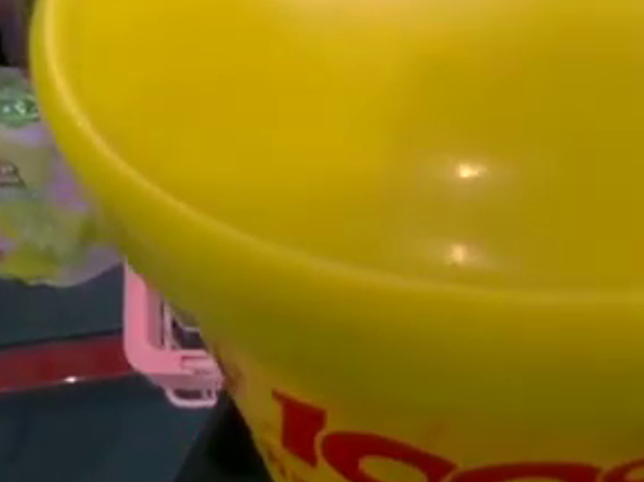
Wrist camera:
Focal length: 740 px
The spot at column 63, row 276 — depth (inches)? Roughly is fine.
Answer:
Roughly 26 in
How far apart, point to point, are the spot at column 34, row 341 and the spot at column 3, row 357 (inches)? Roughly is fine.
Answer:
Roughly 1 in
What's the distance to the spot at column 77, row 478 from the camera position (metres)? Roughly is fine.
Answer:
Roughly 0.99 m
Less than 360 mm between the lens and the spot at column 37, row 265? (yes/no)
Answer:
No
